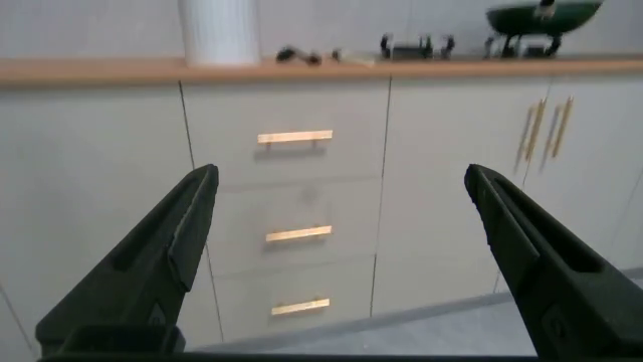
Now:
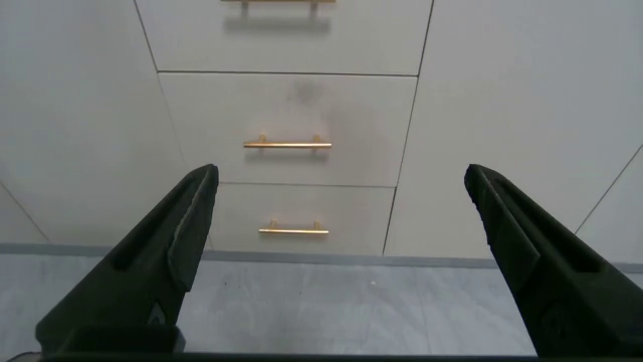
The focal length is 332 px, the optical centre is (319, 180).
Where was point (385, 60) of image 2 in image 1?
[363, 167]
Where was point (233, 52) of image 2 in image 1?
[261, 173]
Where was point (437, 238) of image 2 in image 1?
[409, 291]
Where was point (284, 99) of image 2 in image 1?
[296, 200]
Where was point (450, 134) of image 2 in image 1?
[408, 209]
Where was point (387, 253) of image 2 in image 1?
[374, 314]
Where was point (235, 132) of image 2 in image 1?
[256, 230]
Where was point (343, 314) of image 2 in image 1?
out of view
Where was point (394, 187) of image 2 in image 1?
[374, 254]
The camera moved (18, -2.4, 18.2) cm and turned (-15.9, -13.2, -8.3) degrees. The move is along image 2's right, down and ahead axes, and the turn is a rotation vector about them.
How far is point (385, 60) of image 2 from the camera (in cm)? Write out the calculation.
In image 1: (363, 167)
Lens distortion: small
Corrected for the turn = (363, 167) rotated by (15.9, 13.2, 8.3) degrees = (458, 81)
Parallax in x = 458 - 385 = 73 px
Pixels from centre = 458 - 319 = 139 px
Depth = (focal length * move right - pixels from centre * move ahead) / parallax = (332 * 18 - 139 * 18.2) / 73 = (5976 - 2529.8) / 73 = 3446.2 / 73 = 47.2 cm
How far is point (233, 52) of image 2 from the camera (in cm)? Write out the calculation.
In image 1: (261, 173)
Lens distortion: small
Corrected for the turn = (261, 173) rotated by (15.9, 13.2, 8.3) degrees = (346, 75)
Parallax in x = 346 - 233 = 113 px
Pixels from centre = 346 - 319 = 27 px
Depth = (focal length * move right - pixels from centre * move ahead) / parallax = (332 * 18 - 27 * 18.2) / 113 = (5976 - 491.4) / 113 = 5484.6 / 113 = 48.5 cm
